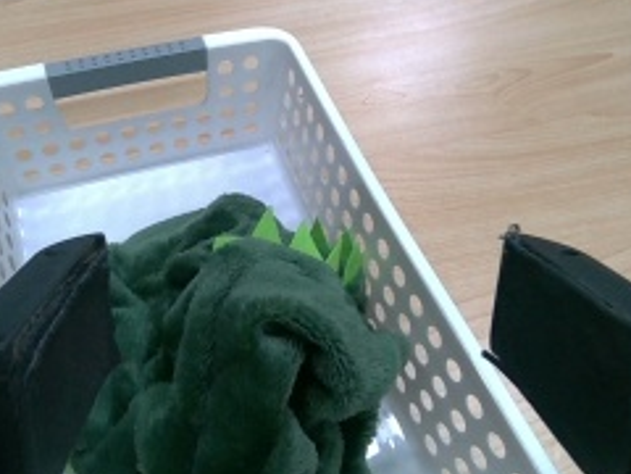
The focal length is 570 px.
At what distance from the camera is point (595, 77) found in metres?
0.42

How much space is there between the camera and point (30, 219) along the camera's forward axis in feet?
0.96

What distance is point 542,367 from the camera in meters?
0.09

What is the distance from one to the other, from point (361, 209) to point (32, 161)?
17.6cm

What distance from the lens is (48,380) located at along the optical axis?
0.07m

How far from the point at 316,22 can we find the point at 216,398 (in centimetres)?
33.8

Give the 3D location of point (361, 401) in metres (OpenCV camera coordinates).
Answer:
(0.013, 0.049, 0.172)

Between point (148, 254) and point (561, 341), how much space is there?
196 mm

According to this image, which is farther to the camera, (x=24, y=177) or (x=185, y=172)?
(x=185, y=172)

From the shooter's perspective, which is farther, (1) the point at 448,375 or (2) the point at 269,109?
(2) the point at 269,109

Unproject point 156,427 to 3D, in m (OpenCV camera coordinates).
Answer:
(-0.050, 0.060, 0.174)

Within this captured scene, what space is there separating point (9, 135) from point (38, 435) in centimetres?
24.7

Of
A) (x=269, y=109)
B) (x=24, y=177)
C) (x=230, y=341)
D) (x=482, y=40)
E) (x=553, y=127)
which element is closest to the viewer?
(x=230, y=341)

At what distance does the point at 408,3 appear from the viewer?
45.3 cm

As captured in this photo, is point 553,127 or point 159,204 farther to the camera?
point 553,127

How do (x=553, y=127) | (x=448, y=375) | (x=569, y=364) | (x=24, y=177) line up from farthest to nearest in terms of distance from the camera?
(x=553, y=127) → (x=24, y=177) → (x=448, y=375) → (x=569, y=364)

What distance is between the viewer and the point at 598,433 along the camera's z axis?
8.2 cm

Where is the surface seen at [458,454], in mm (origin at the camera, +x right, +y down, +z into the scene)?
(53, 82, 224)

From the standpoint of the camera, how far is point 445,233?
326mm

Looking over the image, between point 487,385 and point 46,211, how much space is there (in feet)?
0.77

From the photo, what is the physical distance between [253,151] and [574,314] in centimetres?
27.1

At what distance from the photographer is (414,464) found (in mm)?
248

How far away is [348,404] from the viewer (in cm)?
16.9
